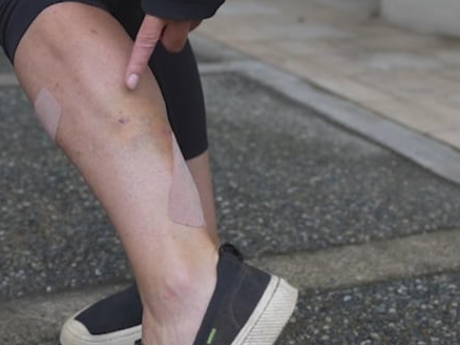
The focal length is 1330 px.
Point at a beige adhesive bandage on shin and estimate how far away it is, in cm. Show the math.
Pixel: (184, 193)
Edges: (172, 135), (190, 225)
Apparent span = √((190 − 172)² + (225 − 135)²) = 92 px
Real span ≈ 8.5 cm
Distance from the camera = focal length × real span / apparent span = 1330 × 8.5 / 92 = 122.9 cm
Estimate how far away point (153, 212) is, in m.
1.212
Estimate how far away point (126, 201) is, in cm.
122.4
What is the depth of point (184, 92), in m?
1.437
